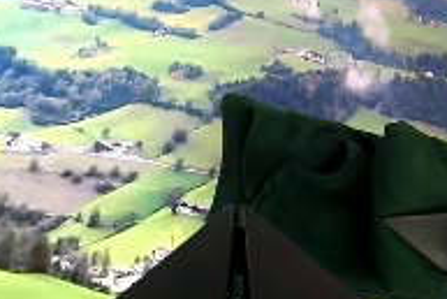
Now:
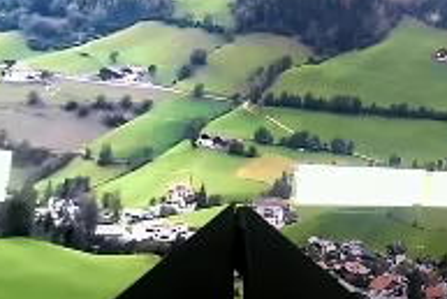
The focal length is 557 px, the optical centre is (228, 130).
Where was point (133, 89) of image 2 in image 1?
[122, 161]
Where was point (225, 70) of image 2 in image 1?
[203, 147]
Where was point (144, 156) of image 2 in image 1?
[129, 220]
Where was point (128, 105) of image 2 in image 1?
[117, 175]
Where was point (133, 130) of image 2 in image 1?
[120, 197]
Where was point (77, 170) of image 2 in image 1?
[68, 231]
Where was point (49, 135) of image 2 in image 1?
[46, 199]
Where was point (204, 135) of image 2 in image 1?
[183, 203]
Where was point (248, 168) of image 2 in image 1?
hidden
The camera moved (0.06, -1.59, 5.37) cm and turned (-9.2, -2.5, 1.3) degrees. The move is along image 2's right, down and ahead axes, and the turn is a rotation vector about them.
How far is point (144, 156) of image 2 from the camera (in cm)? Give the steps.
In image 1: (129, 220)
Lens distortion: small
Corrected for the turn = (129, 220) rotated by (9.2, 2.5, -1.3) degrees = (156, 131)
Parallax in y = 131 - 156 = -25 px
Pixels from centre = 131 - 130 = 1 px
Depth = (focal length * move down - pixels from centre * move ahead) / parallax = (557 * (-1.59) - 1 * 5.37) / (-25) = (-885.63 - 5.37) / (-25) = -891 / (-25) = 35.6 cm
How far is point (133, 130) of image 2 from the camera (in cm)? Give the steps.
In image 1: (120, 197)
Lens distortion: small
Corrected for the turn = (120, 197) rotated by (9.2, 2.5, -1.3) degrees = (146, 109)
Parallax in y = 109 - 130 = -21 px
Pixels from centre = 109 - 130 = -21 px
Depth = (focal length * move down - pixels from centre * move ahead) / parallax = (557 * (-1.59) - (-21) * 5.37) / (-21) = (-885.63 - (-112.77)) / (-21) = -772.86 / (-21) = 36.8 cm
